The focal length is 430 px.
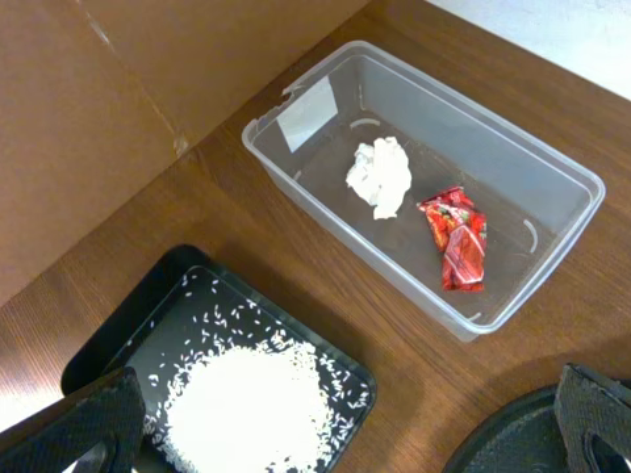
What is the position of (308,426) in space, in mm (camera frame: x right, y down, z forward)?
(-6, 177, 398)

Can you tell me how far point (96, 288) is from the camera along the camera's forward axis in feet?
1.695

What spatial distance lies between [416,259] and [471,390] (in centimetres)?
14.2

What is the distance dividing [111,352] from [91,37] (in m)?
0.309

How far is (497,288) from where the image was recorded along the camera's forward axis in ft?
1.392

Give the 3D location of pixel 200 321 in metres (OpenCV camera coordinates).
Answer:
(-0.121, 0.090, 0.468)

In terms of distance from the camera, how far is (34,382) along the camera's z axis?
18.88 inches

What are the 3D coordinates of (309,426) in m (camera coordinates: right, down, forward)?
(-0.005, 0.177, 0.398)

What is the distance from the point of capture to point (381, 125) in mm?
545

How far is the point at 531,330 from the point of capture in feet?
1.314

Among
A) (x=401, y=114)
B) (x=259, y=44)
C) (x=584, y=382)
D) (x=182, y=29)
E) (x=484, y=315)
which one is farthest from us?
(x=259, y=44)

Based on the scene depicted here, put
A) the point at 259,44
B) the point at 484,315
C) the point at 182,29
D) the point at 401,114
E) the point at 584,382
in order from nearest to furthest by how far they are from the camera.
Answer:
the point at 584,382
the point at 484,315
the point at 182,29
the point at 401,114
the point at 259,44

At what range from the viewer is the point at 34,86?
410 millimetres

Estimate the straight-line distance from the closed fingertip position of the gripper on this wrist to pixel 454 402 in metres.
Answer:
0.339

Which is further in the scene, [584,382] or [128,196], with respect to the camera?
[128,196]

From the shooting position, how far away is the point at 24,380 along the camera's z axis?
0.484 m

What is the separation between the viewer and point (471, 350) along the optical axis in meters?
0.404

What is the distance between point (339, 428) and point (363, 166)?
11.08 inches

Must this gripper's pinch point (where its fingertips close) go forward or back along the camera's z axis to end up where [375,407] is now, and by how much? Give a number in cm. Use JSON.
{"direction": "forward", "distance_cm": 30.4}

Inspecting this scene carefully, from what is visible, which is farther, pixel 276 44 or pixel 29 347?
pixel 276 44

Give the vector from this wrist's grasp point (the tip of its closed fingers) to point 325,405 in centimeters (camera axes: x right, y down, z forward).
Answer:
(0.2, 12.6, 30.8)

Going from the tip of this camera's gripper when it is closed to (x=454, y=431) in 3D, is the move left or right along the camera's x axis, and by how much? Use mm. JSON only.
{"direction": "right", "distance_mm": 118}

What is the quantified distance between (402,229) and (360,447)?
225 millimetres

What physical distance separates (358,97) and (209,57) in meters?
0.185

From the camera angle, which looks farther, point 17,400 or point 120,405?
point 17,400

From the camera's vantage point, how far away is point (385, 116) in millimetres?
541

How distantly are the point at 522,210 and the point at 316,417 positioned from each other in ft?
1.008
